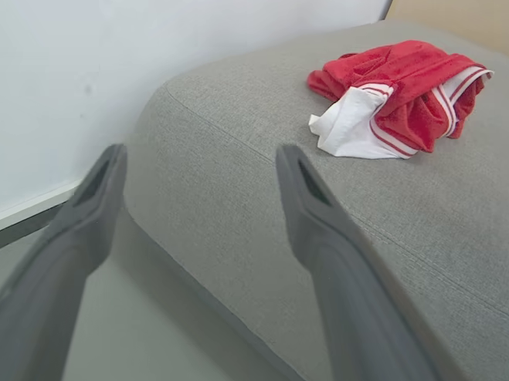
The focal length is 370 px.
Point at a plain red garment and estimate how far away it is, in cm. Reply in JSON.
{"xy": [432, 78], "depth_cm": 40.7}
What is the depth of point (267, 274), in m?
0.424
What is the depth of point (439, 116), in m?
0.399
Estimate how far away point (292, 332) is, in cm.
42.4
